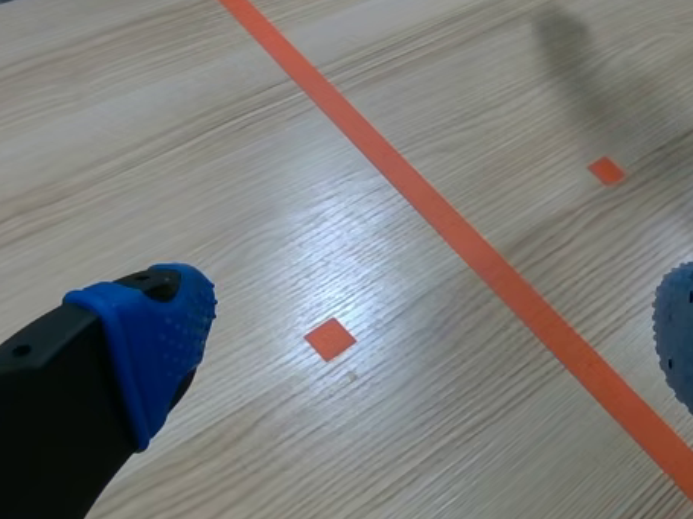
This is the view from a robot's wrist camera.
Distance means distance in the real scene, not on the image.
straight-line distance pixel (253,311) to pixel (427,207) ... 12.3 cm.
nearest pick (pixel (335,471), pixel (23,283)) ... Pixel (335,471).
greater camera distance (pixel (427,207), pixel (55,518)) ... Pixel (427,207).
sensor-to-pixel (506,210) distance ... 36.6 cm.
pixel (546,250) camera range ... 35.0 cm.
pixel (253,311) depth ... 32.9 cm.
